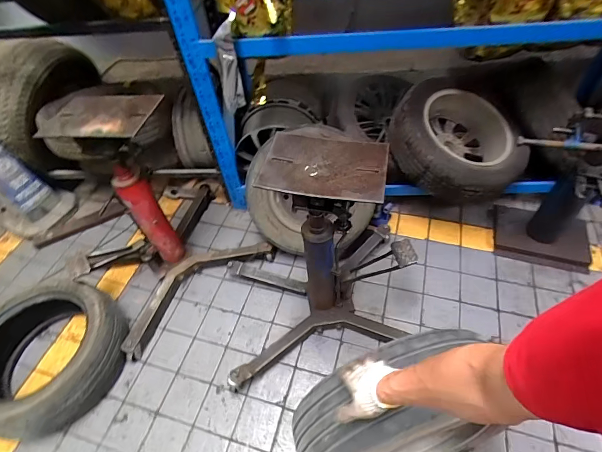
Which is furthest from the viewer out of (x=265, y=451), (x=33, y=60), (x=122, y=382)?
(x=33, y=60)

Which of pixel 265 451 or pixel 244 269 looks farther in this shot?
pixel 244 269

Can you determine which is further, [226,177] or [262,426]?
[226,177]

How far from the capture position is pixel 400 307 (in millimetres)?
1553

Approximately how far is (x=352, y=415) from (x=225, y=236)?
1374mm

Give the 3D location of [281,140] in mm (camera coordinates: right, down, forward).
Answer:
(-60, -258, 1065)

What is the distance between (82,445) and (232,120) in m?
1.405

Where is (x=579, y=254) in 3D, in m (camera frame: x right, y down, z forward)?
(1.270, 0.130, 1.604)

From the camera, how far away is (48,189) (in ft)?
6.616

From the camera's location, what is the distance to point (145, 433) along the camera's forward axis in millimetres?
1314

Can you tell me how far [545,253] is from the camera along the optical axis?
5.371 ft

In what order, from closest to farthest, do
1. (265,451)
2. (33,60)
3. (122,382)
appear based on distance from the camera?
(265,451)
(122,382)
(33,60)

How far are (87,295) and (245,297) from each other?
65.8 cm

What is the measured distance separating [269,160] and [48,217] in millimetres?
1692

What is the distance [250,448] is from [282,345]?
37.6 centimetres

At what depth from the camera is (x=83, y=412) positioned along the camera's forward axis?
54.11 inches

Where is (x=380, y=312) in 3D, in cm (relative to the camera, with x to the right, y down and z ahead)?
(34.5, 37.7, 153.6)

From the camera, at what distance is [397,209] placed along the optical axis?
1.881 metres

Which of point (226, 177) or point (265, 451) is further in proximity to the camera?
point (226, 177)

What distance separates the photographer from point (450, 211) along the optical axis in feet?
6.360

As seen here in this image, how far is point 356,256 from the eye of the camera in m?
1.710

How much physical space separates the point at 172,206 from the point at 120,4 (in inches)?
42.45

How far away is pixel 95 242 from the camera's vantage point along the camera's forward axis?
200.6cm
